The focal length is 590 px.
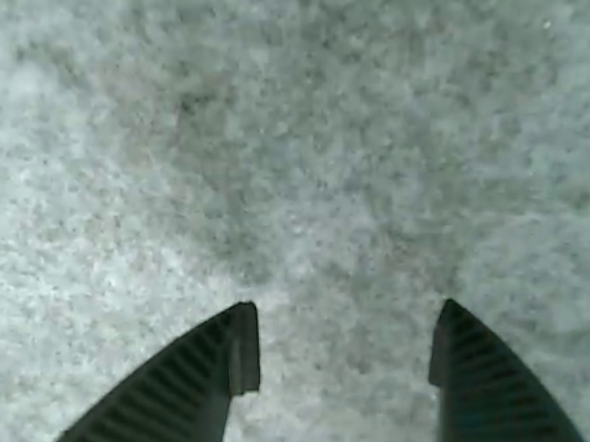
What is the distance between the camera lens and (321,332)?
0.487 feet

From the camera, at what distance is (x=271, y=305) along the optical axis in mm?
144

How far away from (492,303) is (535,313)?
0.012m

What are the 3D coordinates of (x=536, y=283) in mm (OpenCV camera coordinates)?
(59, 15, 146)

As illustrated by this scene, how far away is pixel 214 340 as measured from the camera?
11.4cm

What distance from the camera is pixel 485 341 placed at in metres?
0.112

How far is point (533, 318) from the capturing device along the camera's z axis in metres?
0.151

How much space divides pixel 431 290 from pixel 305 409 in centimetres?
4.8

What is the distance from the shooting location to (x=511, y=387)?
10.0cm

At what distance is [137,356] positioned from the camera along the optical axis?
0.149 m

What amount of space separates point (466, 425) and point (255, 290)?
2.50 inches

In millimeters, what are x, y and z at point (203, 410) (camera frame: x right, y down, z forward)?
(-15, 32, 99)

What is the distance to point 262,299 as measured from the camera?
0.469 ft

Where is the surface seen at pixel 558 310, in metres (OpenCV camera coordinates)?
(0.066, 0.023, 0.150)

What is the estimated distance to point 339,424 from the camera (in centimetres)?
16.3
